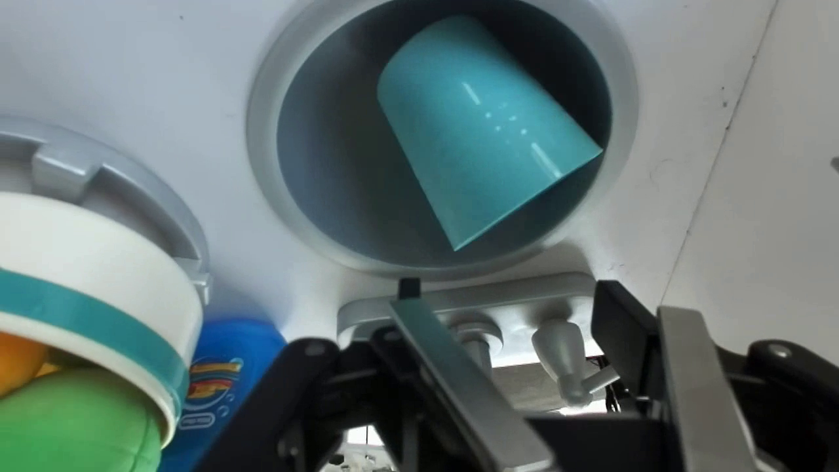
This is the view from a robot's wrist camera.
<question>how long is the tap handle seen at (557, 347)
A rough figure will do. Write numbers in words.</question>
<answer>five centimetres</answer>
<question>whats closer to the camera the tap handle seen at (557, 347) or the round sink seen at (263, 131)</question>
<answer>the round sink</answer>
<question>Ignore everything else; how wide is the tap handle seen at (557, 347)? A rough figure will do. Write numbers in words.</question>
<answer>two centimetres</answer>
<question>The white pot seen at (85, 262) is how far from the camera? A rough figure will do. Write numbers in words.</question>
<answer>seventeen centimetres</answer>
